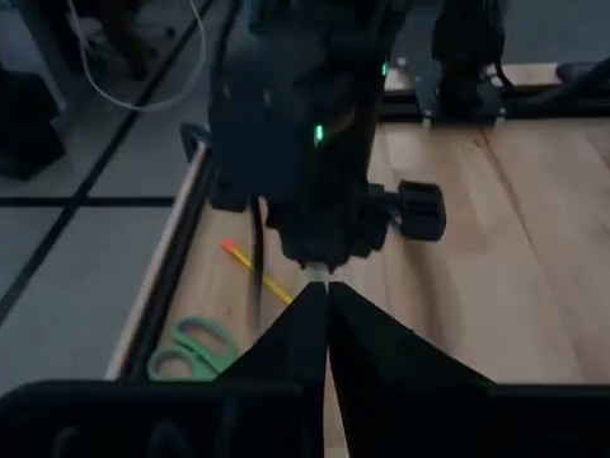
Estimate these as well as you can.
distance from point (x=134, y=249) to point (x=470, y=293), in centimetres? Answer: 150.7
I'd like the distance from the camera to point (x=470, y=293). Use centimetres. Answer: 41.9
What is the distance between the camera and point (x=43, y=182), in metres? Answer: 2.024
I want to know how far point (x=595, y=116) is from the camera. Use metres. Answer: 0.623
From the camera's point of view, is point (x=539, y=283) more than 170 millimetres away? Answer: Yep
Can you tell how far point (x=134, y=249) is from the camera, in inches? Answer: 65.1
